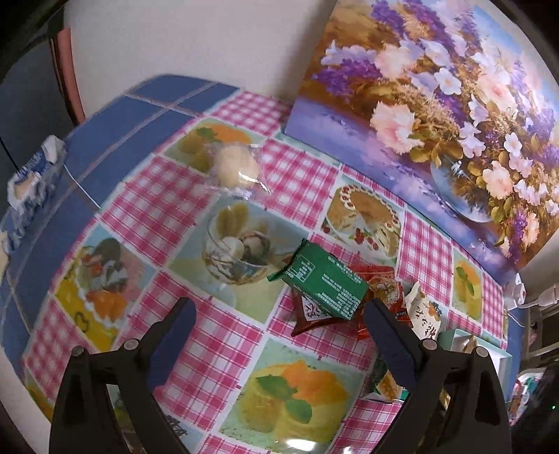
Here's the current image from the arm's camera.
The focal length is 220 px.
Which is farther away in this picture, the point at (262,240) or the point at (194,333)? point at (262,240)
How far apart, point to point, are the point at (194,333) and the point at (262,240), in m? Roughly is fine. 0.12
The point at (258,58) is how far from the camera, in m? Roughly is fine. 0.33
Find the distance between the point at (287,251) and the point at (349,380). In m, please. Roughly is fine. 0.16
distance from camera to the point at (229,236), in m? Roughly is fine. 0.23
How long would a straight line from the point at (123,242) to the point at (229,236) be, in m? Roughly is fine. 0.13
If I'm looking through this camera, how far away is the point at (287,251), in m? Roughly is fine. 0.24
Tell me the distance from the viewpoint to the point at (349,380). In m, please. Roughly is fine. 0.18
